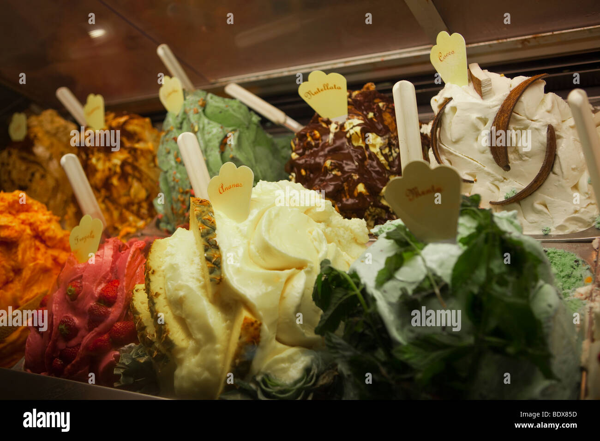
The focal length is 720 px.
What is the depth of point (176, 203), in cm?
92.7
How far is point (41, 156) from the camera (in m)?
1.06
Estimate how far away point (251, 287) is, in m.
0.59
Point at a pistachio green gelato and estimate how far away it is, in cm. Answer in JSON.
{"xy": [214, 149], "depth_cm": 89.8}
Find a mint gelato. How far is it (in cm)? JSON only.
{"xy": [473, 326], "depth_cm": 50.0}
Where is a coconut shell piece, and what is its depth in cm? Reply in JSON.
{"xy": [506, 118], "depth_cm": 70.1}
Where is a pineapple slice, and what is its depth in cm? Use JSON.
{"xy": [159, 303], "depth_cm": 61.6}
